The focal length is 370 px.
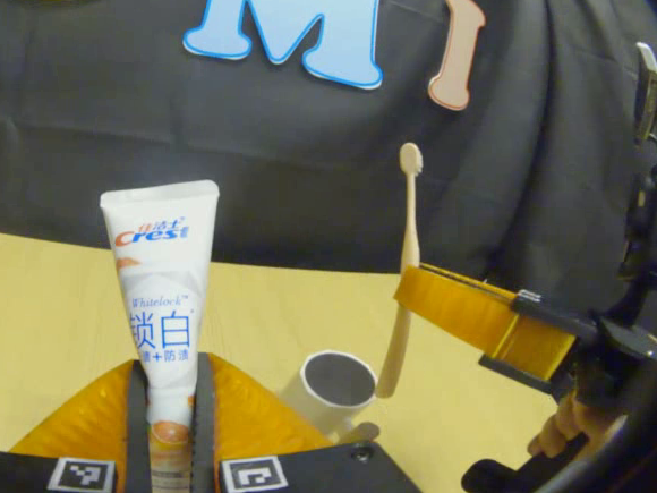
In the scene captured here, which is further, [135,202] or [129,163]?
[129,163]

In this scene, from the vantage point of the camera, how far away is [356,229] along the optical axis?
917 millimetres

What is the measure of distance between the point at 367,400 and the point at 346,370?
58 millimetres

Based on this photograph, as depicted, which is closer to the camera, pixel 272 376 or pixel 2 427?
pixel 2 427

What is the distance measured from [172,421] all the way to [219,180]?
2.248ft

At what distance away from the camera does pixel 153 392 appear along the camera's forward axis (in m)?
0.10

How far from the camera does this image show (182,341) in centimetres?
10.5

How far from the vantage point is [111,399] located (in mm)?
95

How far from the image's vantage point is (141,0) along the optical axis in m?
0.47

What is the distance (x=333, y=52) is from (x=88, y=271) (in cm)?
68.0

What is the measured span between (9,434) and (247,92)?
2.431ft

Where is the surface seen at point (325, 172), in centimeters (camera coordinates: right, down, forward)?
(-0.2, -18.4, 80.8)

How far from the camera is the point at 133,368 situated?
114 mm

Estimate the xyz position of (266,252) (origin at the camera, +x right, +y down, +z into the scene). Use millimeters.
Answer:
(-146, 15, 850)

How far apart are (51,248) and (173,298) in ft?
1.80

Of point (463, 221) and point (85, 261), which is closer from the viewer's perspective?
point (85, 261)

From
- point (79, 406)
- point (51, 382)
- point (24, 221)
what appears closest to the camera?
point (79, 406)

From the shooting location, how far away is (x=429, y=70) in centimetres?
78.0

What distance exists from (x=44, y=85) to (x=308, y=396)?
28.85 inches

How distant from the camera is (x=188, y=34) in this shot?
0.55 meters

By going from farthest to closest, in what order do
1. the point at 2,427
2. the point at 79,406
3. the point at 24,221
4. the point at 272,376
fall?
the point at 24,221 > the point at 272,376 > the point at 2,427 > the point at 79,406

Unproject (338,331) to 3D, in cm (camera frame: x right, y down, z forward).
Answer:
(2.4, 15.7, 59.5)

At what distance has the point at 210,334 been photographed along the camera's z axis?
468 millimetres
